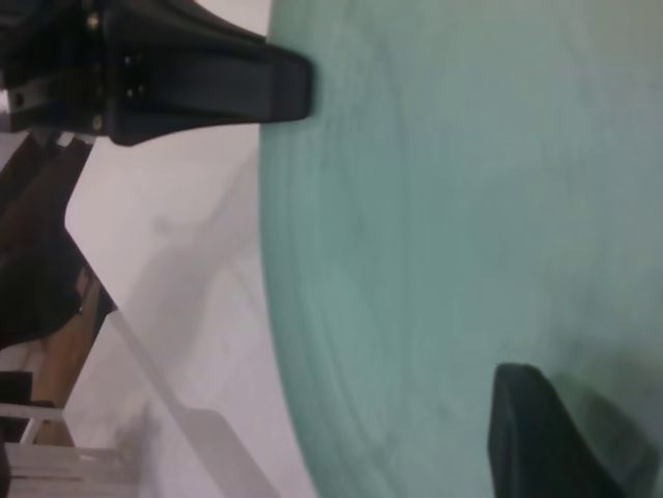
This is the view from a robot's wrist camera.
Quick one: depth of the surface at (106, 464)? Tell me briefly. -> About 46.1 inches.
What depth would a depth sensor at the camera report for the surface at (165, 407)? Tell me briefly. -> The surface at (165, 407) sits about 43.1 inches away.
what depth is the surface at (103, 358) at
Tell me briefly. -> 51.4 inches.
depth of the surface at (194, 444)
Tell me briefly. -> Roughly 39.6 inches.
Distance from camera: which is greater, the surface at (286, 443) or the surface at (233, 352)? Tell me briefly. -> The surface at (233, 352) is further away.
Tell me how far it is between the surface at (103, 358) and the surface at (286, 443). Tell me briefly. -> Estimated: 39.6 inches.
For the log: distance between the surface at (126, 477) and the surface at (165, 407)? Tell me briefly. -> Approximately 5.8 inches.
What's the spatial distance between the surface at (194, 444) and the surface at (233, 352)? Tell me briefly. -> Estimated: 23.4 inches.
